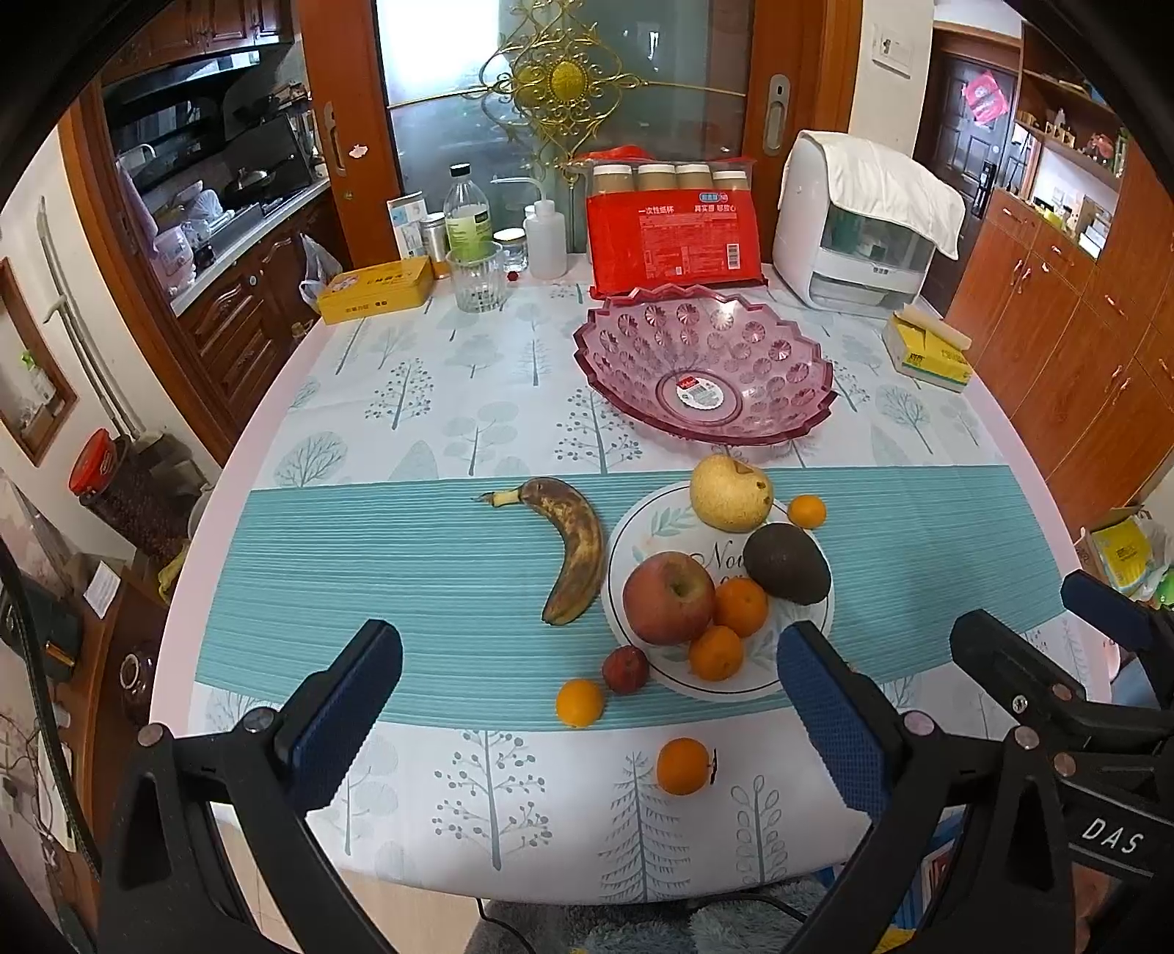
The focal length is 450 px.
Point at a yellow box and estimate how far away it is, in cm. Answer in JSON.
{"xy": [393, 286], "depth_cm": 59.5}
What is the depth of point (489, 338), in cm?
56.3
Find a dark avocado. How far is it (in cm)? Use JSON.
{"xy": [784, 561], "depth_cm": 32.1}
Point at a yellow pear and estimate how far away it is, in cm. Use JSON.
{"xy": [731, 494], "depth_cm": 34.5}
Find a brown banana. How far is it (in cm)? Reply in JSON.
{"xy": [552, 498], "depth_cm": 37.7}
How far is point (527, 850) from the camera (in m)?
0.236
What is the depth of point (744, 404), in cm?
47.9
